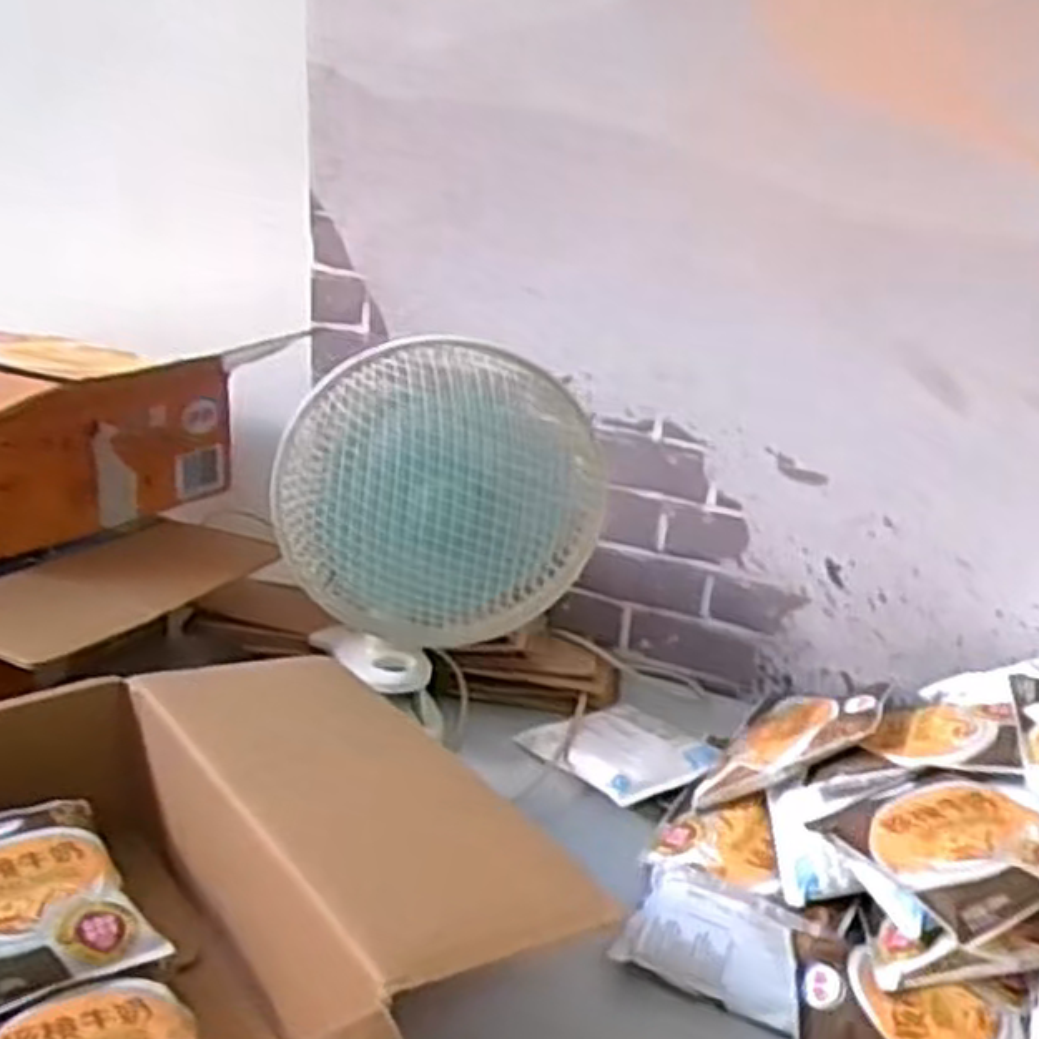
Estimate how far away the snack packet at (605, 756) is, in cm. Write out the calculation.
Edges: (517, 737), (718, 756)
Real size ≈ 14.4 cm
Apparent size = sqrt((718 - 517)^2 + (756 - 737)^2) = 202 px
Focal length ≈ 1160 px
Distance from the camera = focal length * real size / apparent size = 1160 * 14.4 / 202 = 82.7 cm
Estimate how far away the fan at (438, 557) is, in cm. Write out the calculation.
Edges: (562, 384), (324, 647)
Real size ≈ 24.3 cm
Apparent size = sqrt((562 - 324)^2 + (647 - 384)^2) = 355 px
Distance from the camera = focal length * real size / apparent size = 1160 * 24.3 / 355 = 79.4 cm
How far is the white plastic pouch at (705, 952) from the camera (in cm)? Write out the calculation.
Edges: (611, 945), (795, 1025)
Real size ≈ 11.1 cm
Apparent size = sqrt((795 - 611)^2 + (1025 - 945)^2) = 201 px
Distance from the camera = focal length * real size / apparent size = 1160 * 11.1 / 201 = 64.1 cm
